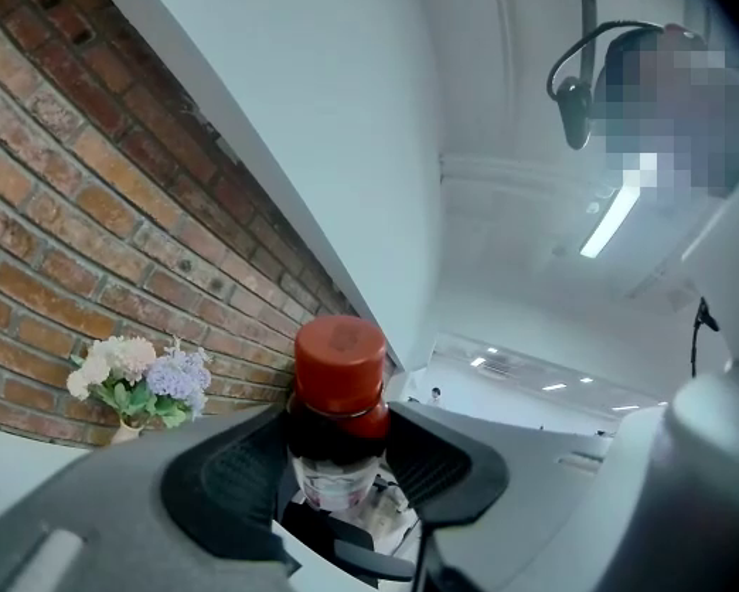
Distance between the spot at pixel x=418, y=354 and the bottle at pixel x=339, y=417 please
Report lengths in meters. 2.693 meters.
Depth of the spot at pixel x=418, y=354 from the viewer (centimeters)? 259.6 centimeters.
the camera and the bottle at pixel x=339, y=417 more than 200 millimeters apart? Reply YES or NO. NO.
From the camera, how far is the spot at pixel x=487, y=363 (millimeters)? 5483 millimeters.
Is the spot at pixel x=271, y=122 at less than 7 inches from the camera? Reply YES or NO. NO.
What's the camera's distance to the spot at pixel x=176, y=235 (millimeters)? 291 millimeters.
